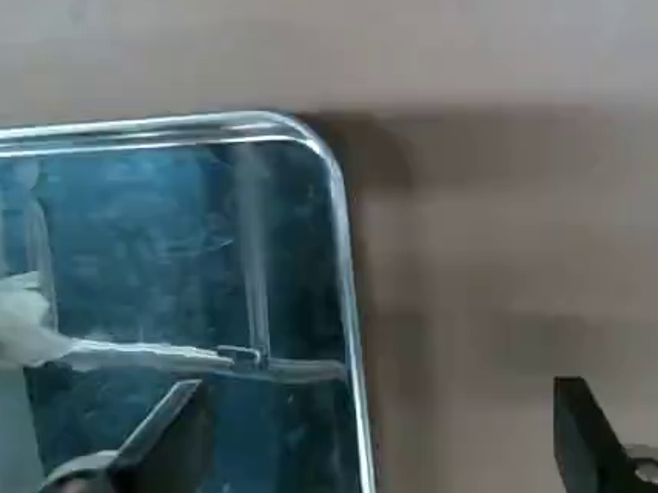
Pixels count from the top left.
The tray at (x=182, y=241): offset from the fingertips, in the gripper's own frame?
3.1 inches to the left / 0.9 inches up / 2.7 inches forward
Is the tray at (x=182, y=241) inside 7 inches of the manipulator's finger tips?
yes
